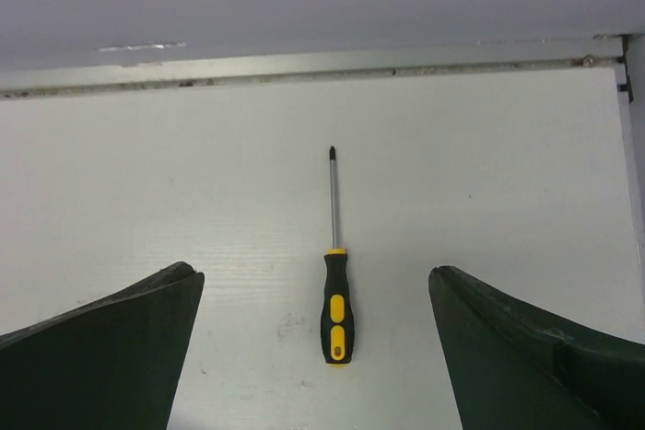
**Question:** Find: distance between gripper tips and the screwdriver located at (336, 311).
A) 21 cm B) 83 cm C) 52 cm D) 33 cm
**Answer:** A) 21 cm

